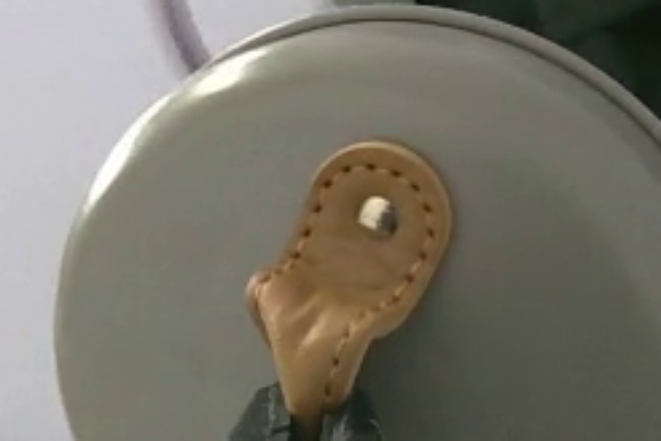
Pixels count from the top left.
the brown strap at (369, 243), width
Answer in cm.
Just about 1.8 centimeters.
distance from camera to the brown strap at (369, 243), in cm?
Around 13.6 centimeters.
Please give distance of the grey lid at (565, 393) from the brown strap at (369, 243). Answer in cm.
3.2 centimeters
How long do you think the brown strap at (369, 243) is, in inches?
1.3 inches.
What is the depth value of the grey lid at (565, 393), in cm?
It's 13.8 centimeters away.
